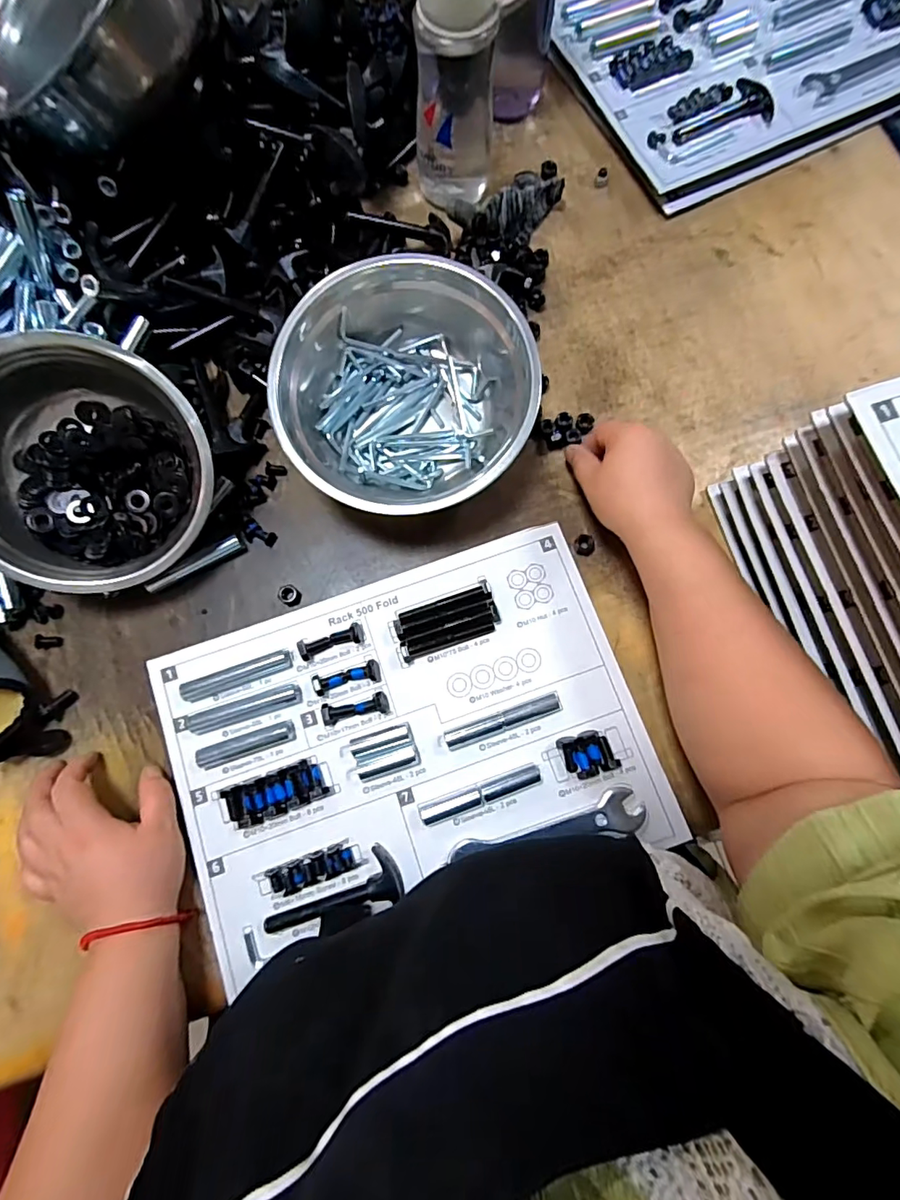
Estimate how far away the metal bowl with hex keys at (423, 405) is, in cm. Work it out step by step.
Endpoints: (267, 385), (542, 385)
True size ≈ 23.5 cm
Size in pixels = 542 − 267 = 275 px
Focal length ≈ 510 px
Depth = focal length × true size / size in pixels = 510 × 23.5 / 275 = 43.6 cm
